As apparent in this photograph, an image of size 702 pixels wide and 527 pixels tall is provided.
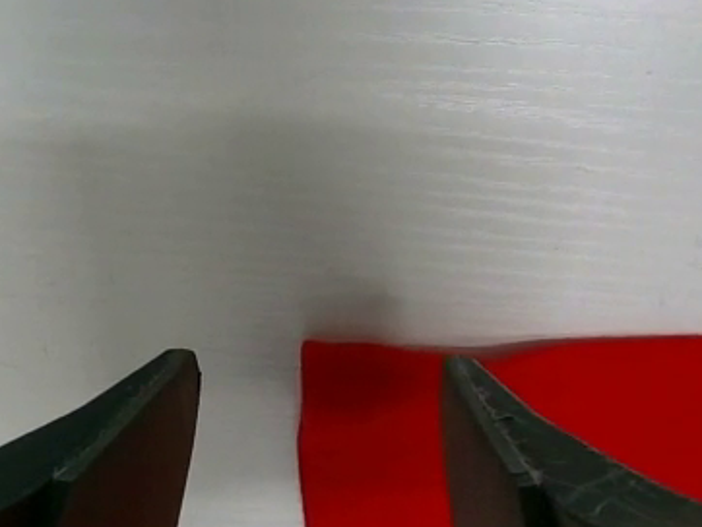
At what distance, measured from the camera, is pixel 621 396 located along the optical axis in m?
0.193

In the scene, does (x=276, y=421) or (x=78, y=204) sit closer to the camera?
(x=78, y=204)

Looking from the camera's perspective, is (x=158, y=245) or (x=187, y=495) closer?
(x=158, y=245)

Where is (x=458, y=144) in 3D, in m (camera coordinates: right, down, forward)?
(0.022, -0.024, 0.158)

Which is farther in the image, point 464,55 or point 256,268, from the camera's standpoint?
point 256,268

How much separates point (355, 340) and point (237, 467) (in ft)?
0.170

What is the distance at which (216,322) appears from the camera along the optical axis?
17.8 cm

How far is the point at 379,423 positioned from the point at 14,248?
9.7 centimetres

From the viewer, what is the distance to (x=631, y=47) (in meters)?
0.149

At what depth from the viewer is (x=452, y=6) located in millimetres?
144

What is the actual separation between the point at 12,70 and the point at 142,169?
31mm

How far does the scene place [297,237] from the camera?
168mm

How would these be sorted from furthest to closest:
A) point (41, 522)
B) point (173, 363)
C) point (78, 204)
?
1. point (78, 204)
2. point (173, 363)
3. point (41, 522)

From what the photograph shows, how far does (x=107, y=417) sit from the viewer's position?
105 millimetres

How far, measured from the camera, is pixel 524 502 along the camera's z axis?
0.253 ft

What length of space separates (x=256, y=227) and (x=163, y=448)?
0.190 feet

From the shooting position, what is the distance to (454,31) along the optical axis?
0.480 ft

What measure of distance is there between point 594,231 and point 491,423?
0.262 ft

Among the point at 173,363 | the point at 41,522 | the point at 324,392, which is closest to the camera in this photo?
the point at 41,522

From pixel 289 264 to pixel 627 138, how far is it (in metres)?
0.077

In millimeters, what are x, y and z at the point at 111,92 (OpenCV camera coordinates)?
(-47, -34, 150)

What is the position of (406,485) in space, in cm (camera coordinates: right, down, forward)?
(1.5, 6.1, 20.7)

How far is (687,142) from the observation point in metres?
0.159
